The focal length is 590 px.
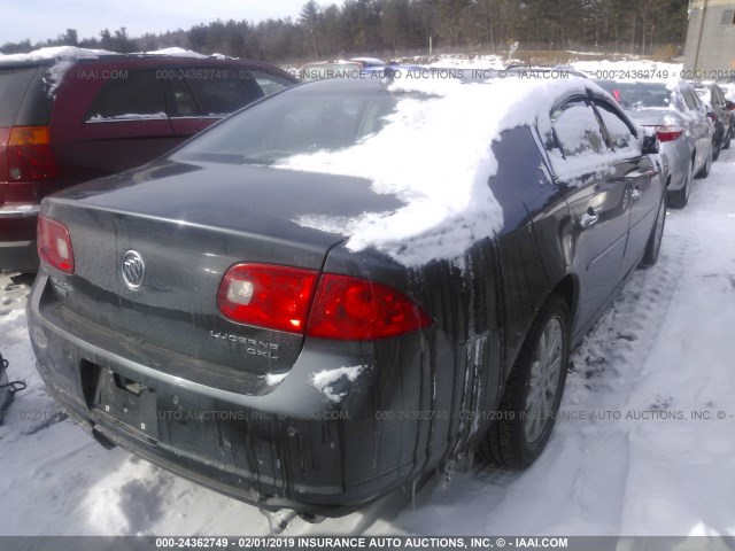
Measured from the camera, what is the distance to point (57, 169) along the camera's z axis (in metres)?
4.08

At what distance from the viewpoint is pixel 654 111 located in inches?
279

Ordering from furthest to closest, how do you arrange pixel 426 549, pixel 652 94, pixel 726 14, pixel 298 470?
pixel 726 14
pixel 652 94
pixel 426 549
pixel 298 470

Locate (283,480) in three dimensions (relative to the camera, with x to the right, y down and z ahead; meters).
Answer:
(-0.24, 0.58, 1.67)

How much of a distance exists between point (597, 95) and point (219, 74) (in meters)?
3.48

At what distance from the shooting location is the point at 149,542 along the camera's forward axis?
2.13m

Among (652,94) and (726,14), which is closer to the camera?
(652,94)

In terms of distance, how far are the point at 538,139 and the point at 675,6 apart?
2706 inches

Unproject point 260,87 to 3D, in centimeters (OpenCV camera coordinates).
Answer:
(-107, -188, 591)

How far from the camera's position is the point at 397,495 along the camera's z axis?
233 cm

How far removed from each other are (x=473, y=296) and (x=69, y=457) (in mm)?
1952

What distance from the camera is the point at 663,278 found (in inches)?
189

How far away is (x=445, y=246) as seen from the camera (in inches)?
69.9

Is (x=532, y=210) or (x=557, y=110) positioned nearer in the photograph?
(x=532, y=210)

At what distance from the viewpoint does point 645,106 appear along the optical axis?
23.9 ft

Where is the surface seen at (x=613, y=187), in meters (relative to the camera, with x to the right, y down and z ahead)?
(1.31, -0.47, 3.15)

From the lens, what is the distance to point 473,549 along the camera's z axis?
2.12 metres

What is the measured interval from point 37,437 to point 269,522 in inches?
51.4

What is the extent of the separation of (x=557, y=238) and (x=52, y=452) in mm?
2387

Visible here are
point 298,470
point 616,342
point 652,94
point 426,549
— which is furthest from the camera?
point 652,94

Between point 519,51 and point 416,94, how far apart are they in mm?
56342

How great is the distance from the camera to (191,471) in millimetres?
1834

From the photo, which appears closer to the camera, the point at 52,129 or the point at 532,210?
the point at 532,210
